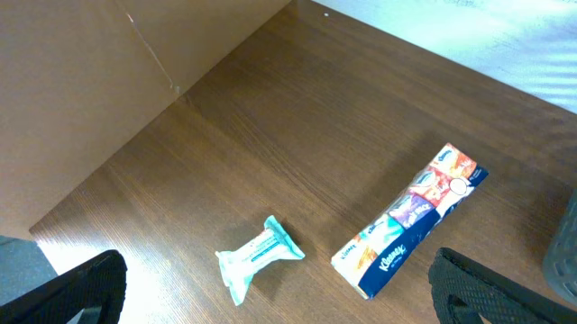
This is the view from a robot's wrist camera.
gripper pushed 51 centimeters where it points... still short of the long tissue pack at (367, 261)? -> No
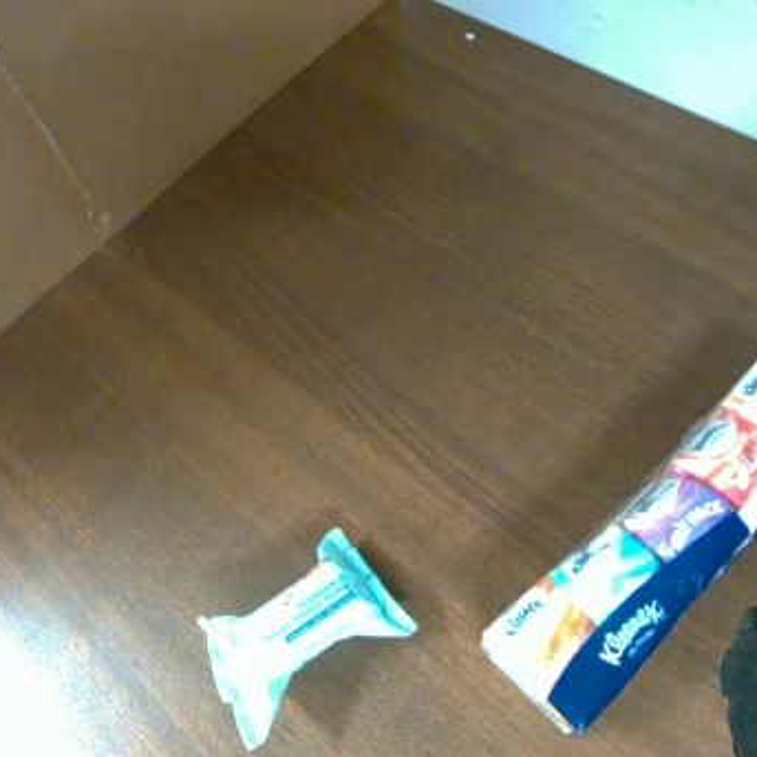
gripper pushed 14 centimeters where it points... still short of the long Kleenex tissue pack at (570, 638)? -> Yes
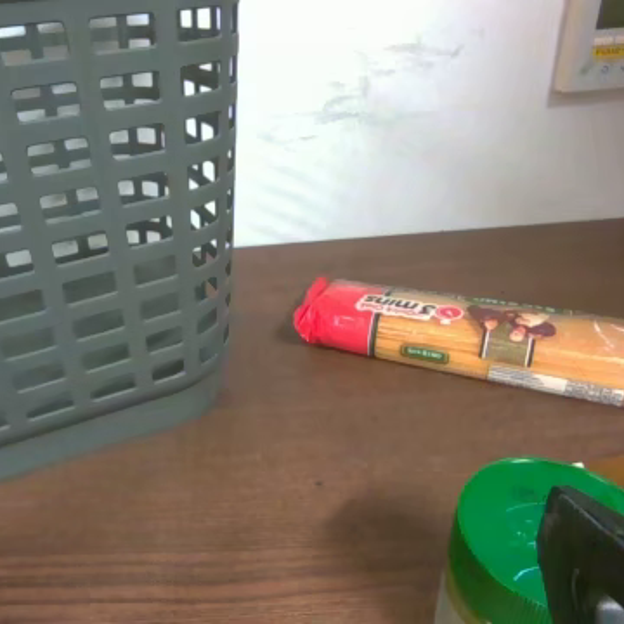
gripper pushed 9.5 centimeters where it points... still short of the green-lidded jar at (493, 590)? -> No
